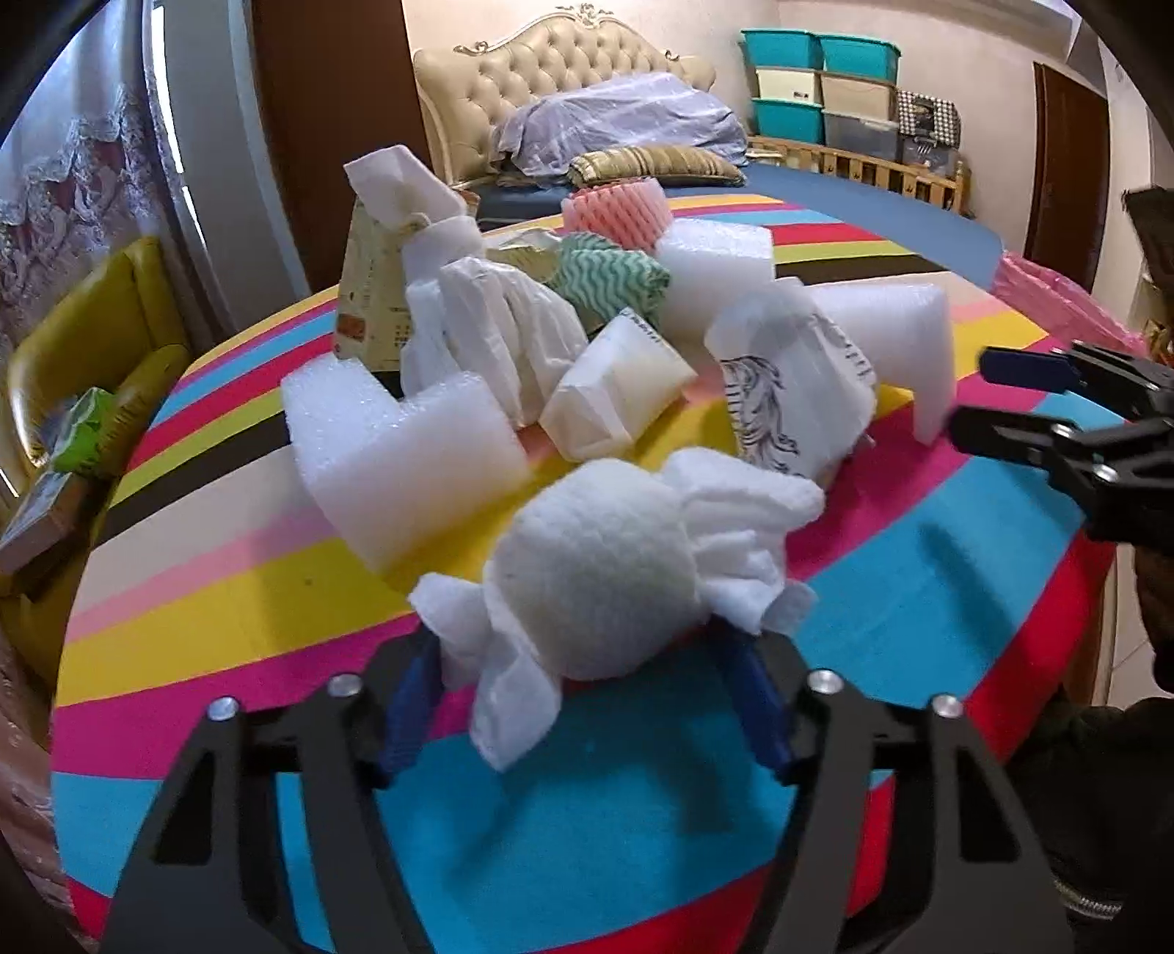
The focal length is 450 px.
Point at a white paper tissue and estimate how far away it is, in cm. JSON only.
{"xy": [617, 558], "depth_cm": 9.4}
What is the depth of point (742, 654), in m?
0.088
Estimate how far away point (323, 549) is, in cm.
16.4
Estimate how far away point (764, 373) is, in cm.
14.5
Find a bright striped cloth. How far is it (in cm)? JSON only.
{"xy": [633, 833], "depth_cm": 8.6}
